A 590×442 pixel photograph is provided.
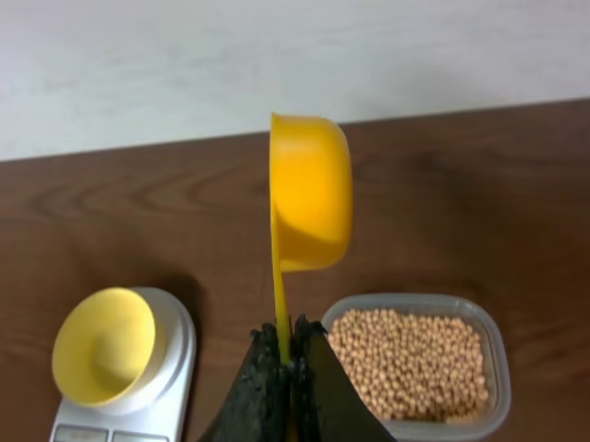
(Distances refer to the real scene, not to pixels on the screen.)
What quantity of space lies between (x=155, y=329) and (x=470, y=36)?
0.48 meters

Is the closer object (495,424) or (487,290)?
(495,424)

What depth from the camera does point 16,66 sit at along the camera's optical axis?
52.7 cm

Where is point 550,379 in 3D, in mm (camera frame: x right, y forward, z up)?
(245, 392, -153)

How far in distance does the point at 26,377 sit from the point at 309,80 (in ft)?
1.75

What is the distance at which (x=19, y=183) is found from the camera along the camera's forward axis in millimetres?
678

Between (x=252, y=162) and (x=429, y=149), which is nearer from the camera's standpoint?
(x=429, y=149)

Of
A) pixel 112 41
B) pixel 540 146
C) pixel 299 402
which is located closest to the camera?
pixel 299 402

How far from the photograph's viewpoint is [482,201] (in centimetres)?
49.6

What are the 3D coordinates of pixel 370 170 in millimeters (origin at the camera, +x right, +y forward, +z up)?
(103, 551, 70)

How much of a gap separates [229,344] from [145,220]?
0.772 ft

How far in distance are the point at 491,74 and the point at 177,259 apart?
47.5cm

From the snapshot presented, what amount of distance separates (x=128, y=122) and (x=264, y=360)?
2.051 feet

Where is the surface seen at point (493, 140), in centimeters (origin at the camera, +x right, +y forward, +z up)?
(26.3, 53.8, 10.7)

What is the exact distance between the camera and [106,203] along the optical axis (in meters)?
0.61

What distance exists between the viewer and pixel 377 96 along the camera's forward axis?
0.55 metres

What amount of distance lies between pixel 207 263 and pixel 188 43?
280 mm

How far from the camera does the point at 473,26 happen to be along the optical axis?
1.507ft

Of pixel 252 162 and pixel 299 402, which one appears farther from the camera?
pixel 252 162

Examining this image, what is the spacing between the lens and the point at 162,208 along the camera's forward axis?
0.59m

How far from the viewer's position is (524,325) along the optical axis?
0.42 meters

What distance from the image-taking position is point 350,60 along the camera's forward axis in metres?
0.50

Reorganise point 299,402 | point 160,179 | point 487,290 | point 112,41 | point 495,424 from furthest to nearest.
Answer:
point 160,179
point 112,41
point 487,290
point 495,424
point 299,402
